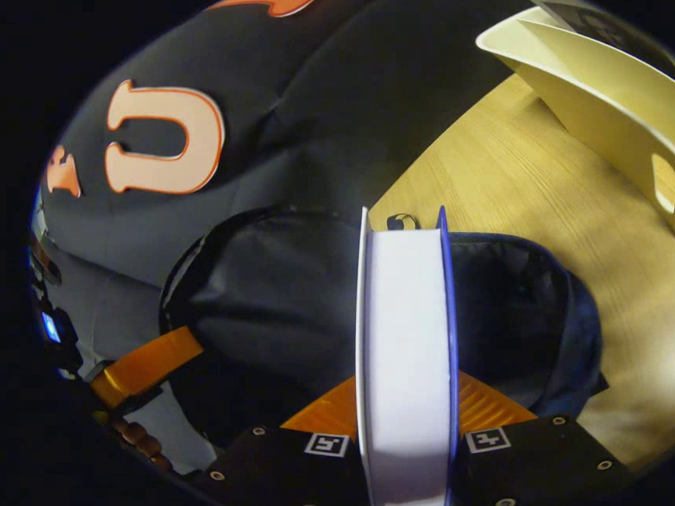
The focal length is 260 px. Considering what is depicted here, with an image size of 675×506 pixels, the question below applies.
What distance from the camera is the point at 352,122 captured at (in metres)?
0.383

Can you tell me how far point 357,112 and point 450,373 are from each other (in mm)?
429

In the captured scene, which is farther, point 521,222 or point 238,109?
point 238,109

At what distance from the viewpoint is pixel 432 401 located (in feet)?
0.234

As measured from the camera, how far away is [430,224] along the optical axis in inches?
16.80

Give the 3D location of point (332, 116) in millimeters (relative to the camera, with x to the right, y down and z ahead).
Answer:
(-24, -260, 367)

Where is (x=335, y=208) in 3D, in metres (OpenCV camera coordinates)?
(-0.007, -0.126, 0.623)

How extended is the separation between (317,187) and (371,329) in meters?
0.488

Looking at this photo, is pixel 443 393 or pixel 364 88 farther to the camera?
pixel 364 88

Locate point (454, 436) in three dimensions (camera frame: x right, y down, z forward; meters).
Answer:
(0.035, 0.073, 0.057)

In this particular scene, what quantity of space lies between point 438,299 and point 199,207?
54.8 cm

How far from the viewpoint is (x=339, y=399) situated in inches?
3.77

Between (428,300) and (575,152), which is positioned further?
(575,152)

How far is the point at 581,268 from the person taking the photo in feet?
0.559

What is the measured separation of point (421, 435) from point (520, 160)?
1.258 ft

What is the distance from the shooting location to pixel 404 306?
92 millimetres

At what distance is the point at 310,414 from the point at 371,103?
44.6cm

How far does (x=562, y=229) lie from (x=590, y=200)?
0.191ft

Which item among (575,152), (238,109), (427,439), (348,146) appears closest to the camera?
(427,439)

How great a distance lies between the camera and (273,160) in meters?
0.444

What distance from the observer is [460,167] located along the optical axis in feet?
1.246

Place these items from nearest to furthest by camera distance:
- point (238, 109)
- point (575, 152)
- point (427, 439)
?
point (427, 439), point (575, 152), point (238, 109)

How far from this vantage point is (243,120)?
1.102 feet
